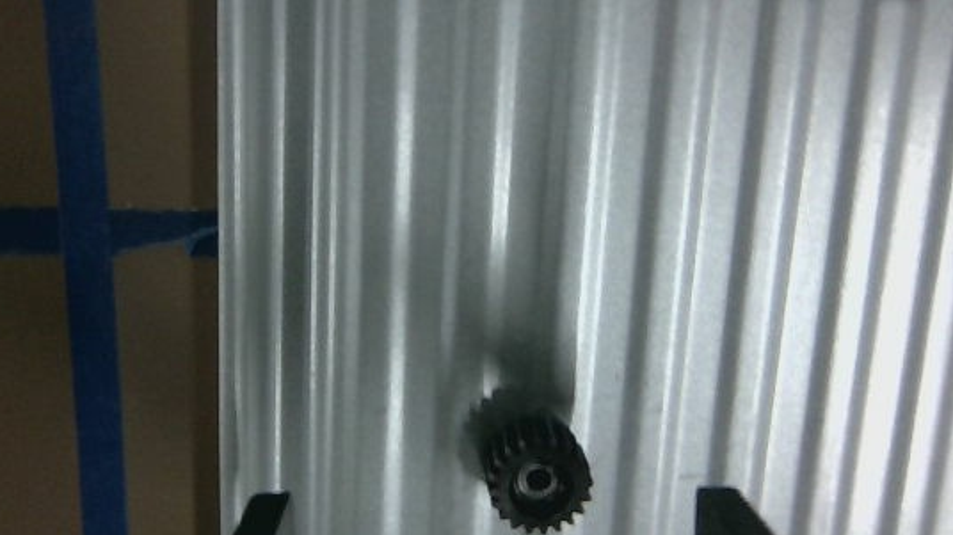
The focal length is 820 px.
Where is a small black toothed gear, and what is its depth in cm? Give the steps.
Pixel: (536, 466)
Endpoints: (510, 421), (561, 525)
Apparent span = √((561 − 510)² + (525 − 421)²) = 116 px
Actual span ≈ 2.3 cm
Distance = focal length × actual span / apparent span = 820 × 2.3 / 116 = 16.3 cm
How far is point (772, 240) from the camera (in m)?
0.172
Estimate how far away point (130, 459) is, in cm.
17.8
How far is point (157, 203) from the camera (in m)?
0.168
